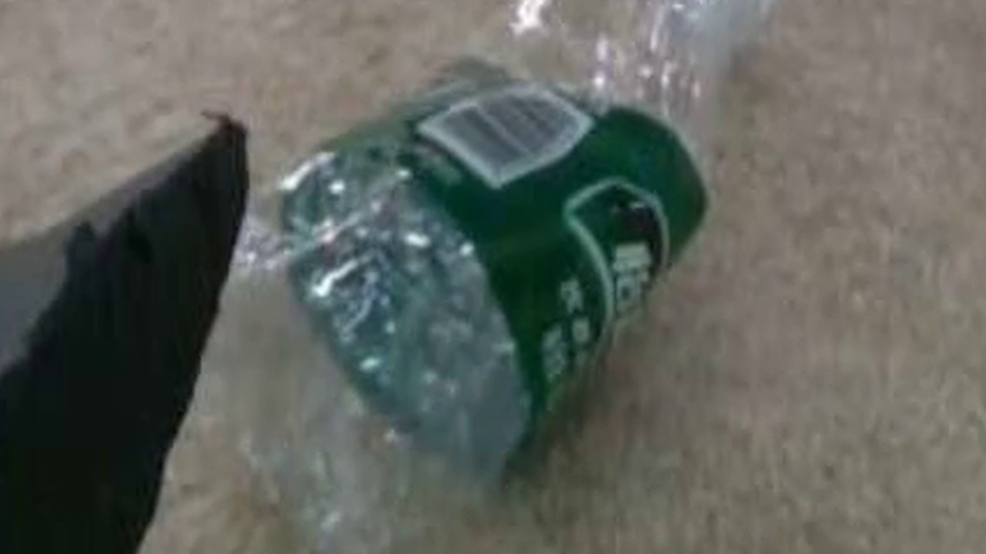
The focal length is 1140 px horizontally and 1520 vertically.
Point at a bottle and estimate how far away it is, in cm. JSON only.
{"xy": [451, 259], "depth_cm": 20.4}
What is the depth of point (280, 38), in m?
0.335
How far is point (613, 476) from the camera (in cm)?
23.8
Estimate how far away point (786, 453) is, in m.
0.243
